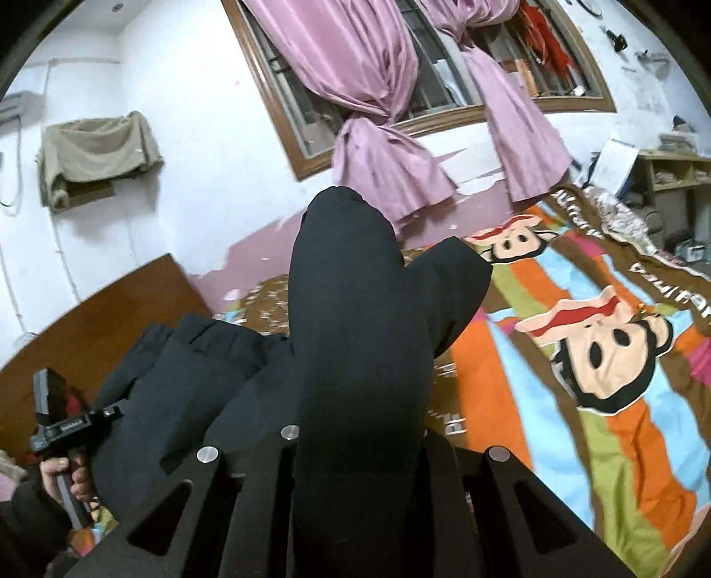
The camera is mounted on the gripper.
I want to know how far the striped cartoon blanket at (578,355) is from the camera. 13.0 inches.
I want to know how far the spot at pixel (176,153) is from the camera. 41.8 inches.
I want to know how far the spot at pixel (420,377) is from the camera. 3.6 inches.
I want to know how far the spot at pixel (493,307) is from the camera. 22.7 inches.
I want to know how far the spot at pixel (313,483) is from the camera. 2.7 inches.
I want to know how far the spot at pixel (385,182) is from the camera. 37.9 inches.
